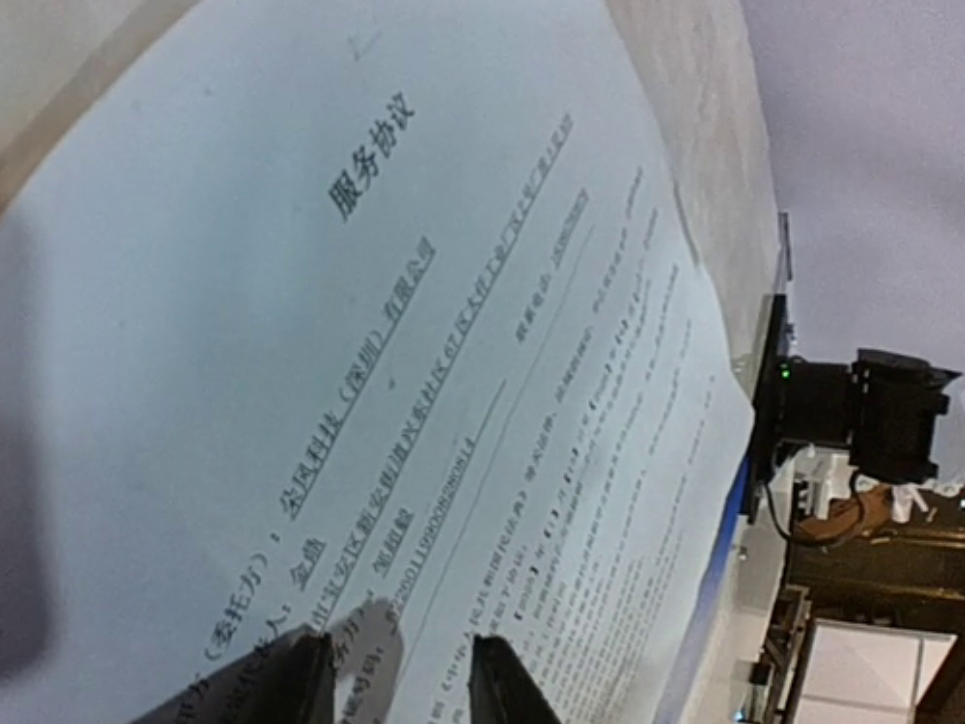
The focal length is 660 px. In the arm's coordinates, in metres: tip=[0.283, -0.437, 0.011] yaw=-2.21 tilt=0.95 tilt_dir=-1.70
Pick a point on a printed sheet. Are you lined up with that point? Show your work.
Printed sheet: at (365, 317)
Spot straight below the gripper: (356, 648)
Gap right in the image ≈ 0.003 m
Gap up in the image ≈ 0.053 m
Image right, in the arm's axes = (cos(yaw), sin(yaw)) = (cos(-2.21), sin(-2.21)) = (-0.597, -0.803)
Image up, in the arm's axes = (-sin(yaw), cos(yaw)) = (0.803, -0.597)
Move = gap right × image right + gap up × image up = 0.003 × (-0.597, -0.803) + 0.053 × (0.803, -0.597) = (0.041, -0.034) m
Goal = tip + move = (0.283, -0.437) + (0.041, -0.034) = (0.324, -0.471) m
Distance to move = √(0.041² + (-0.034)²) = 0.053 m
Lined up (within 0.02 m)? 0.053 ≥ 0.02, so no
